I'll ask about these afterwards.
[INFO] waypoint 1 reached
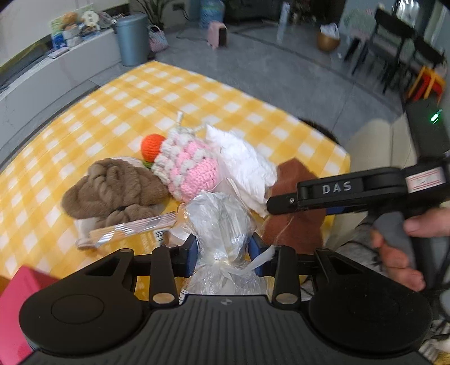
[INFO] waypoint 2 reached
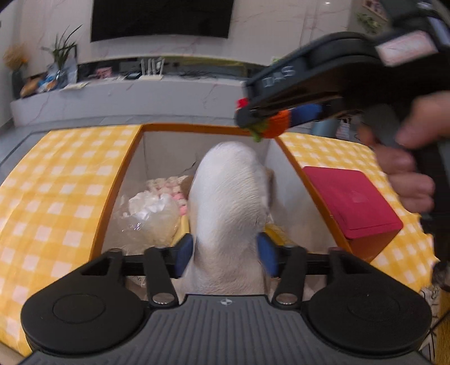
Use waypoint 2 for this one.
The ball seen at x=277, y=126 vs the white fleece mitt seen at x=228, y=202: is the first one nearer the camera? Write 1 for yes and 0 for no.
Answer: 0
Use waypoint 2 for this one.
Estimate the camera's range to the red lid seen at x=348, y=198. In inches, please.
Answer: 8.2
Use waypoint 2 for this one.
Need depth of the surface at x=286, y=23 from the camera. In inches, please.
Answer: 56.1
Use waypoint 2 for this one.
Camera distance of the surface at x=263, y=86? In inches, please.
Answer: 4.8
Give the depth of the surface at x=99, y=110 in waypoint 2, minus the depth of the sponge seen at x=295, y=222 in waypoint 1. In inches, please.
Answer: 52.3
